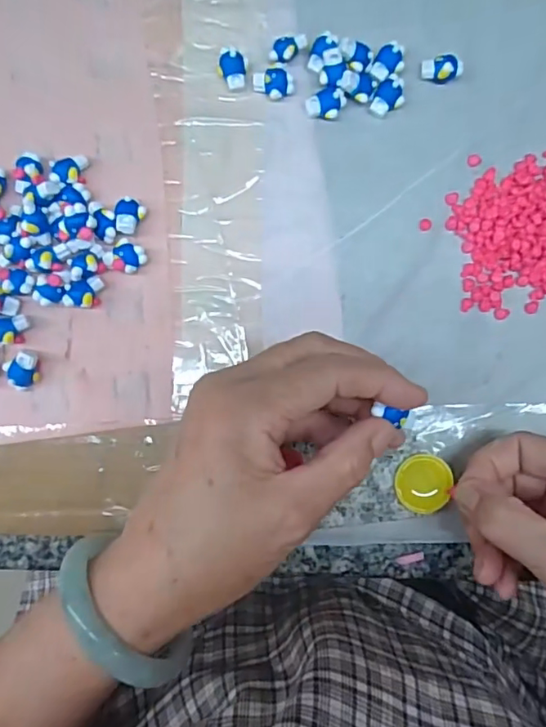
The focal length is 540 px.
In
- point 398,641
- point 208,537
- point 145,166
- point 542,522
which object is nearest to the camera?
point 208,537

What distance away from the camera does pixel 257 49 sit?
11.69 inches

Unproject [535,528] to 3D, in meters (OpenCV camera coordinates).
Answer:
(0.111, 0.069, 0.227)

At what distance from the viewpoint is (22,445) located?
0.895ft

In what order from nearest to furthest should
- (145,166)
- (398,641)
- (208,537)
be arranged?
(208,537)
(398,641)
(145,166)

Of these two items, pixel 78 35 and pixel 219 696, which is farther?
pixel 78 35

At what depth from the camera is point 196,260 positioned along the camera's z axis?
0.948ft

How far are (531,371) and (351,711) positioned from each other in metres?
0.19

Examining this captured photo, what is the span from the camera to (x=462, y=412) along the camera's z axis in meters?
0.29

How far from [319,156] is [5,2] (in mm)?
192

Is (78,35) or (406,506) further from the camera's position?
(78,35)

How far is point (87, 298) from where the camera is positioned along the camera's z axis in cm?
27.5

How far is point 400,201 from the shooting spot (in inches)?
11.63

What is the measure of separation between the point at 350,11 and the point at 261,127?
83mm

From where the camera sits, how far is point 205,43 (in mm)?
297

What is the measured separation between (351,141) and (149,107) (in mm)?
112

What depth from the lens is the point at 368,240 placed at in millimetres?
293

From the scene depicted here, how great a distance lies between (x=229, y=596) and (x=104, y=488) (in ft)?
0.38

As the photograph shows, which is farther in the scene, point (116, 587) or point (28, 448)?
point (28, 448)

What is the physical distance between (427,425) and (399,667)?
0.12 metres

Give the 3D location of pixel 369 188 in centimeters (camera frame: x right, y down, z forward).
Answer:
(5.3, -9.6, 29.6)

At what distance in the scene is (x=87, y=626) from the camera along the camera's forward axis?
19.8cm

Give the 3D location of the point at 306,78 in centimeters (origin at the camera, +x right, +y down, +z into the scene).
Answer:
(1.8, -15.5, 29.3)
